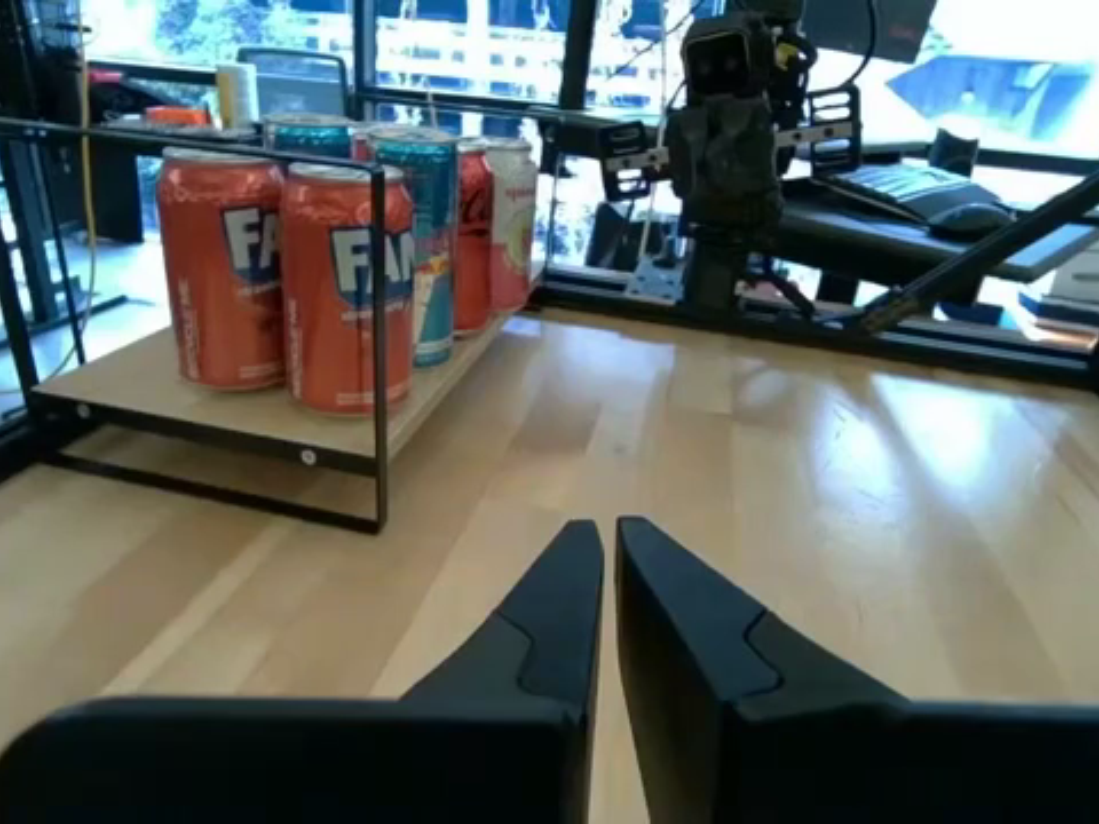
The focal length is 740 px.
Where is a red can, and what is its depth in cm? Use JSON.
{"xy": [218, 193], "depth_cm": 35.4}
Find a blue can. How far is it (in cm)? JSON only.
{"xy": [296, 133], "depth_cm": 41.7}
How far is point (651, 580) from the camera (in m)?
0.083
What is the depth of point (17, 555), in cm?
33.6
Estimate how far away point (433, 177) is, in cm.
39.9
